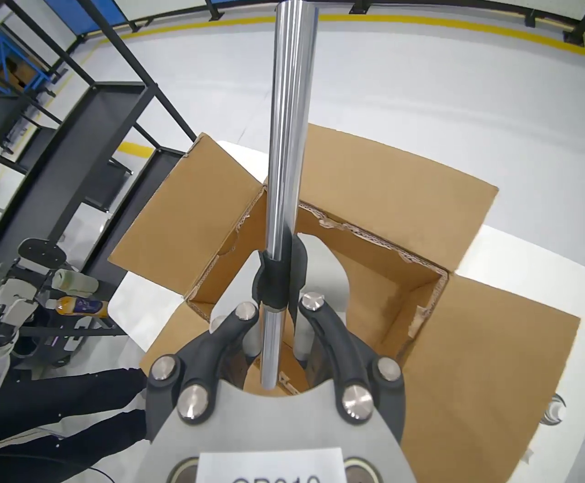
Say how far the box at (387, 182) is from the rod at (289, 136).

It's about 26.0 cm.

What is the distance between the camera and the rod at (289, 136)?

Roughly 8.2 cm.

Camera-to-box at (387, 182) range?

Roughly 29.8 cm.

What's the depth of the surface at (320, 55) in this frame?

Depth: 160.8 cm.

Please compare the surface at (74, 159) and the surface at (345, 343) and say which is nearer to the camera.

The surface at (345, 343), I think.

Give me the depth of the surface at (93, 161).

Maybe 55.4 cm.

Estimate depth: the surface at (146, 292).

I'd estimate 55.4 cm.

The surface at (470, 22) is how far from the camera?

I'd say 134.2 cm.

